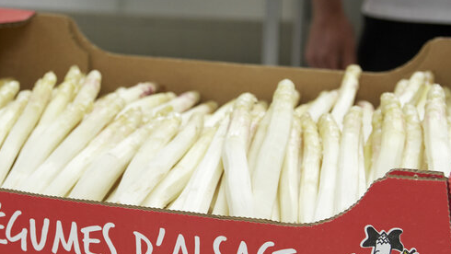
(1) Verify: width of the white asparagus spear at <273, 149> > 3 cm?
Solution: no
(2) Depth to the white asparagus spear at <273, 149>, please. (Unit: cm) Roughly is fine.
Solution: 83 cm
